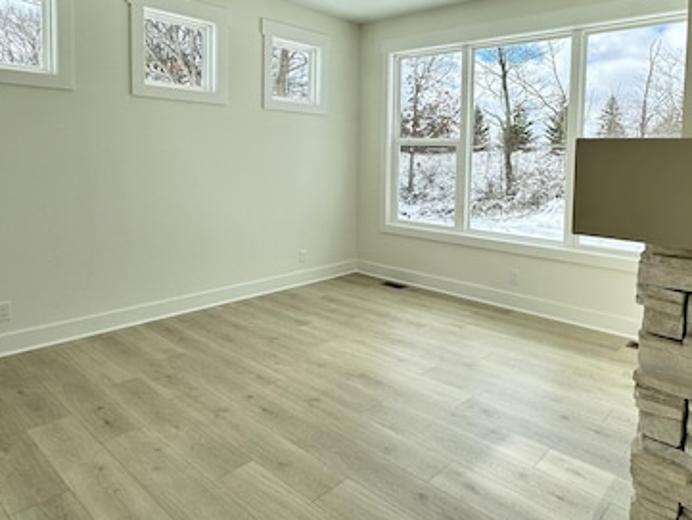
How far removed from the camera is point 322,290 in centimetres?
458

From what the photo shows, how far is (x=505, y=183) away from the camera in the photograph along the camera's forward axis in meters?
3.88

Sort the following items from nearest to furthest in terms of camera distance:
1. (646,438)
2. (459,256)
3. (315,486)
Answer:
(646,438)
(315,486)
(459,256)

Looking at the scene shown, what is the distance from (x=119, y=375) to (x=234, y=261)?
1475mm

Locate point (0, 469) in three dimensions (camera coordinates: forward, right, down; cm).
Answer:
(224, -133, 79)

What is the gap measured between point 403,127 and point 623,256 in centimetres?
247

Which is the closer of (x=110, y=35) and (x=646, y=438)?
(x=646, y=438)

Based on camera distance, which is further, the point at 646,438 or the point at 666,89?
the point at 666,89

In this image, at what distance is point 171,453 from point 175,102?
2.54m

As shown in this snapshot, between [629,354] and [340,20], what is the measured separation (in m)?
3.97

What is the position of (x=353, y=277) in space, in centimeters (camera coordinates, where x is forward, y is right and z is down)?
(505, 13, 14)

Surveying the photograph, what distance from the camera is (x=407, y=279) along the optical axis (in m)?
4.78

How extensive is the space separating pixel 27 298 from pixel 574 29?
13.9ft

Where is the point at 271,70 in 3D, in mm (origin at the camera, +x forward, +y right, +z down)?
(4115, -648, -1743)

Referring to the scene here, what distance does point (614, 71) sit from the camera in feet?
9.87

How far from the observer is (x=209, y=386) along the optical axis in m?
2.82

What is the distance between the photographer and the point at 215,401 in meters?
2.65

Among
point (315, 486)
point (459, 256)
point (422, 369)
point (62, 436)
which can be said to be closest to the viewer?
point (315, 486)

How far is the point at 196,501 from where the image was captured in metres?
1.97

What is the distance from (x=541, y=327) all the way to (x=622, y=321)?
577mm

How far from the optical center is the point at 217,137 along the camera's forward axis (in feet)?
13.0

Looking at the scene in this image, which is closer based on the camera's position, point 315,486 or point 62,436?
point 315,486

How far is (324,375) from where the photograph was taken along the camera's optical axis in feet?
9.45
